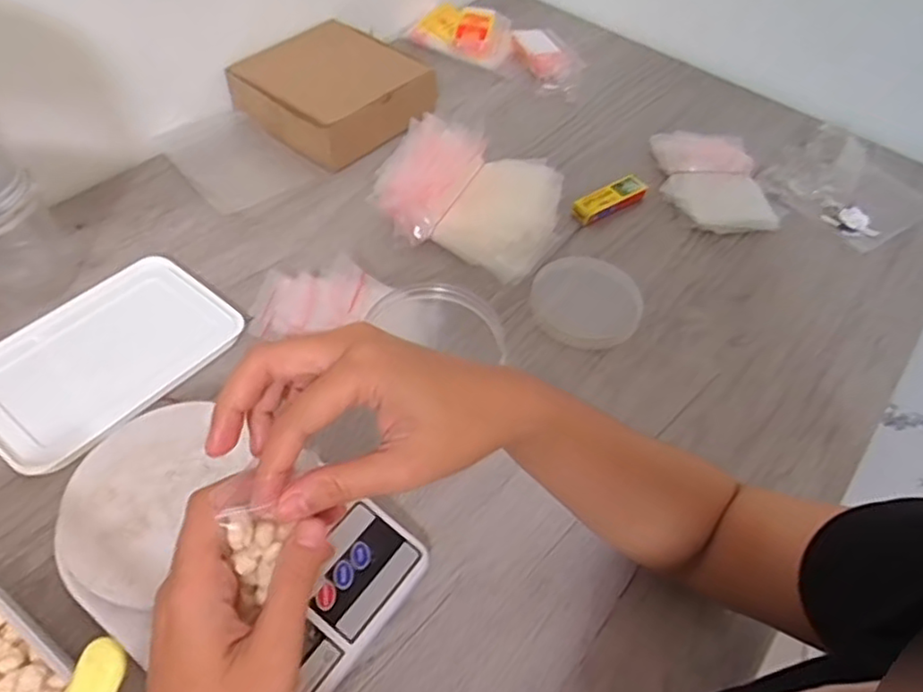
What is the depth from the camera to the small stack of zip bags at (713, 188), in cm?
69.0
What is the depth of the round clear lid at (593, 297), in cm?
58.3
